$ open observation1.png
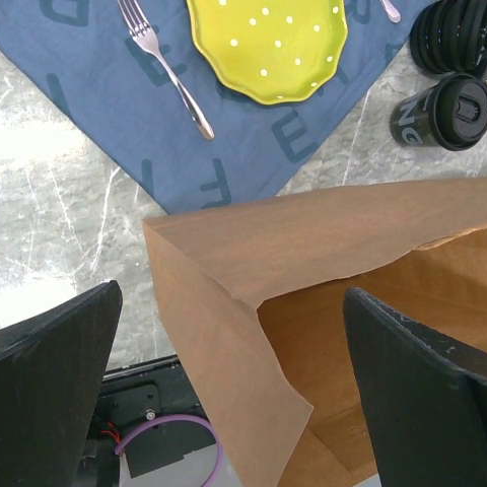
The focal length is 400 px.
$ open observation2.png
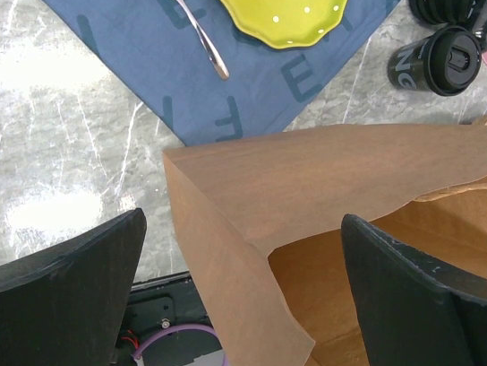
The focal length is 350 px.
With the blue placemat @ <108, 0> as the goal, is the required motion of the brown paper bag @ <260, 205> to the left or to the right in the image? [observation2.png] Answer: left
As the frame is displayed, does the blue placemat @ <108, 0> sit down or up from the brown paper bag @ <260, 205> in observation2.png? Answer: up
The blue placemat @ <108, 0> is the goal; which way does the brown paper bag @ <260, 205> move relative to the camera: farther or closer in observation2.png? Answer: farther
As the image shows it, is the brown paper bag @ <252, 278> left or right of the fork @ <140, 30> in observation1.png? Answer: right
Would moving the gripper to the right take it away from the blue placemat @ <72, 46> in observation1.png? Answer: yes
